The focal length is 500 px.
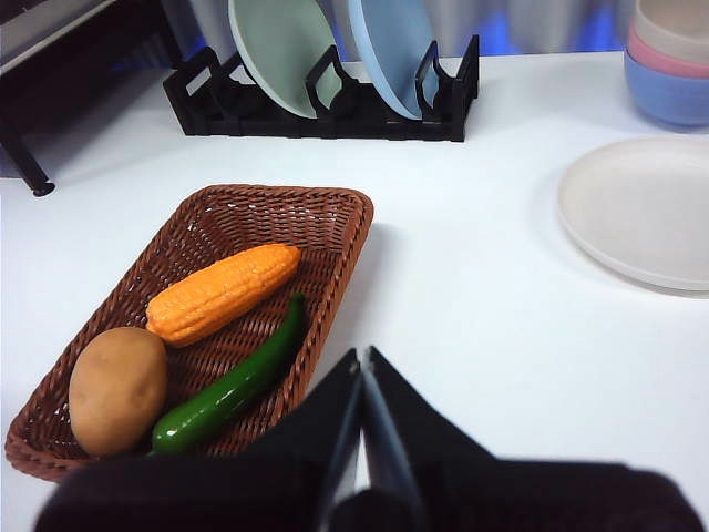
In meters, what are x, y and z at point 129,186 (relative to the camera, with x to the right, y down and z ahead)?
(-0.298, -0.099, 0.637)

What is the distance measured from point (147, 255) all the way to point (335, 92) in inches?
14.38

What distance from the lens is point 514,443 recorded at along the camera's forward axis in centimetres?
33.7

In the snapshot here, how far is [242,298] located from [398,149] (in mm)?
299

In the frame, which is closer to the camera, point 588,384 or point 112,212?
point 588,384

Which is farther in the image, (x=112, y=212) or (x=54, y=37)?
(x=54, y=37)

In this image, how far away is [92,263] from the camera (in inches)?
21.24

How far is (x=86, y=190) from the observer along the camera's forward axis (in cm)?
64.8

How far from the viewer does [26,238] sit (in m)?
0.591

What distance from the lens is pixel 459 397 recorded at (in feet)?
1.205

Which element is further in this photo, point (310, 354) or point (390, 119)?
point (390, 119)

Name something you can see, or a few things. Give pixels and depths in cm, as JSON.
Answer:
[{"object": "brown wicker basket", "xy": [334, 216], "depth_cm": 46.1}, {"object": "white plate", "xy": [643, 212], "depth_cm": 46.2}, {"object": "tan potato", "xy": [116, 388], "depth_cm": 32.8}, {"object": "black dish rack", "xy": [322, 105], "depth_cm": 62.8}, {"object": "orange corn", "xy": [223, 290], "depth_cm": 40.1}, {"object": "dark green cucumber", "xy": [234, 382], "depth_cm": 34.7}]

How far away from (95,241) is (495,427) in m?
0.472

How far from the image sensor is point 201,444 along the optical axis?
0.341 meters

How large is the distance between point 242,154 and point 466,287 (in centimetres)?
36.8

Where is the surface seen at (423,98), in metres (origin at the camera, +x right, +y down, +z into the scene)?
(0.071, -0.195, 0.586)

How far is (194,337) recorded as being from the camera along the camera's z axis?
15.70 inches

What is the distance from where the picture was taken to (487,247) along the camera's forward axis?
1.537 feet
